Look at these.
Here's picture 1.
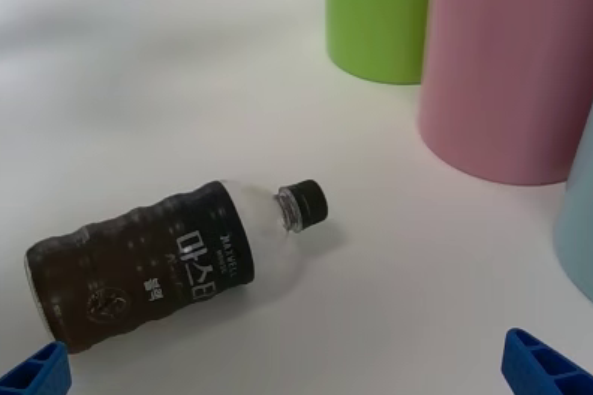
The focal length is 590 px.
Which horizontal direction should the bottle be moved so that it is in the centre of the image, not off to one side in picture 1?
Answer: Right
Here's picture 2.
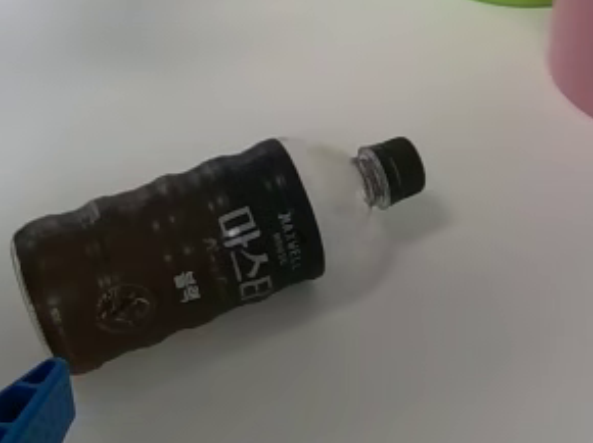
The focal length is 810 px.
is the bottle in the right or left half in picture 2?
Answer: Left
